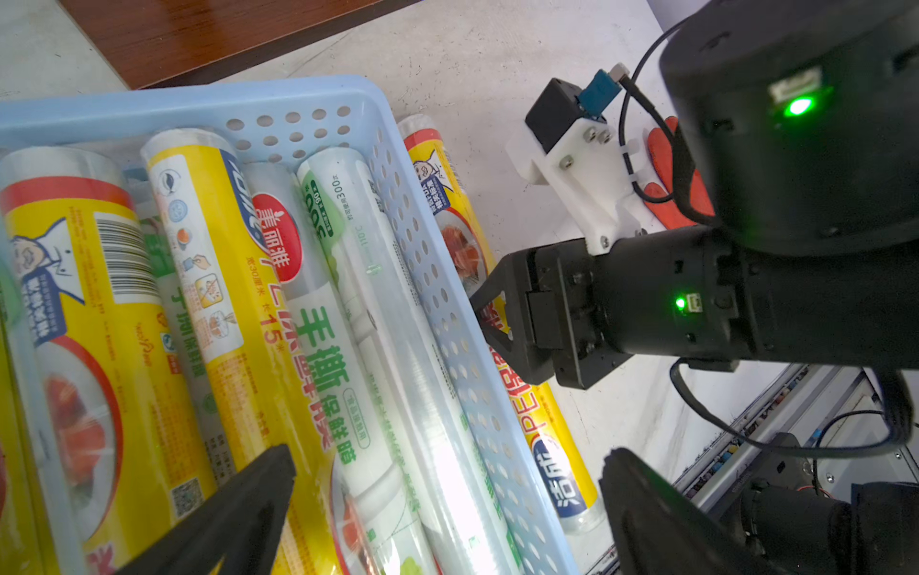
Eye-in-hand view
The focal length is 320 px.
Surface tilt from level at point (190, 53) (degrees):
1
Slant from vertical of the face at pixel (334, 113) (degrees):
5
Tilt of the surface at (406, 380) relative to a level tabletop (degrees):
17
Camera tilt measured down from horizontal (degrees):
64
